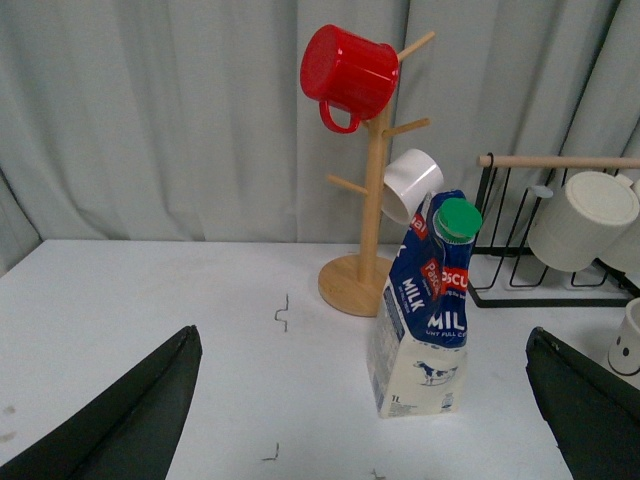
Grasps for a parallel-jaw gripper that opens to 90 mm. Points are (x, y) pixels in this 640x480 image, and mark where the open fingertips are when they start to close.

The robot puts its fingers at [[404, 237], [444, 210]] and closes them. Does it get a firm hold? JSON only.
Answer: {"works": true}

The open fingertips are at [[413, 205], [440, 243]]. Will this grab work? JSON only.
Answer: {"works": false, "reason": "finger_hits_object"}

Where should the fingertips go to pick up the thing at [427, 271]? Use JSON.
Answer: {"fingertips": [[405, 228], [485, 235]]}

